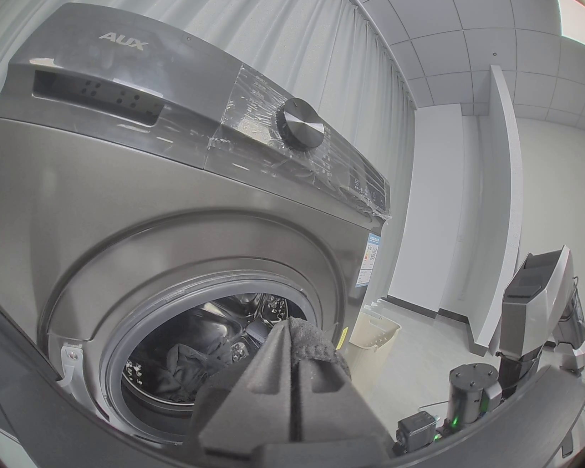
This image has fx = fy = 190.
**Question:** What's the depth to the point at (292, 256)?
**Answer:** 0.8ft

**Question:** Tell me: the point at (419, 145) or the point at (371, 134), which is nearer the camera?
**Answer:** the point at (371, 134)

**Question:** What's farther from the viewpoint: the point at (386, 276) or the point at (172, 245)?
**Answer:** the point at (386, 276)

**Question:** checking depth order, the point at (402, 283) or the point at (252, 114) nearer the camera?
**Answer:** the point at (252, 114)

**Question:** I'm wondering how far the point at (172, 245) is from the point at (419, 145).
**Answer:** 9.9ft

